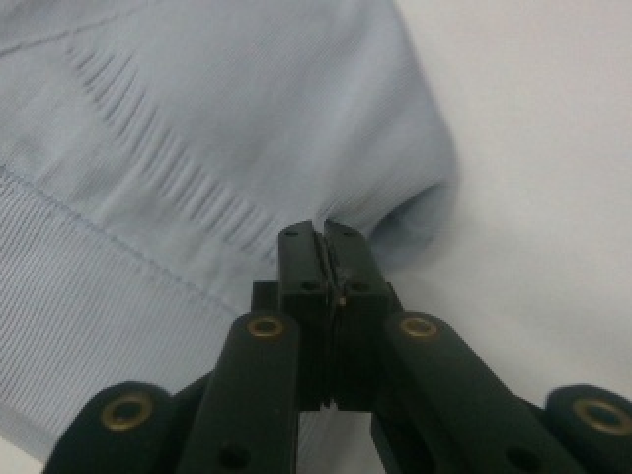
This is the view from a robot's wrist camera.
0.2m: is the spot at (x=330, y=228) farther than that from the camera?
no
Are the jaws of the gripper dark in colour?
Yes, they are.
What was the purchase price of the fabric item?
The photo cannot show this.
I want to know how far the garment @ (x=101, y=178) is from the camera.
It's about 0.154m away.
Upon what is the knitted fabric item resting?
A plain white surface.
